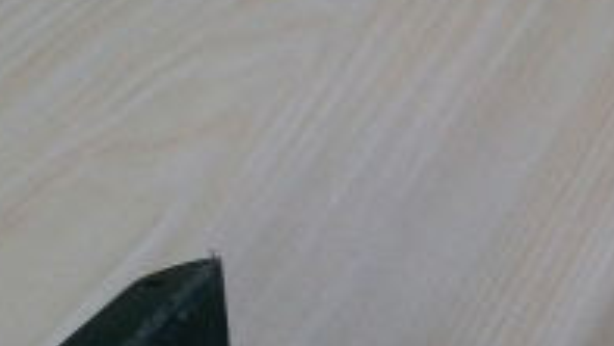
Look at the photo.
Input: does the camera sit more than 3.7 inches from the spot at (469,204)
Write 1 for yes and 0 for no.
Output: 1
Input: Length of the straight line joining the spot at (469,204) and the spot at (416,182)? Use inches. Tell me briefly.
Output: Approximately 0.5 inches.
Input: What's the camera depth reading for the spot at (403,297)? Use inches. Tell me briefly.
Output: I'd say 5.6 inches.
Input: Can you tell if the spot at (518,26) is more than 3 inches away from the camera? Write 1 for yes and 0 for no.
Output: 1
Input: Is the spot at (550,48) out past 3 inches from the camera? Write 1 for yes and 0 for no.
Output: 1
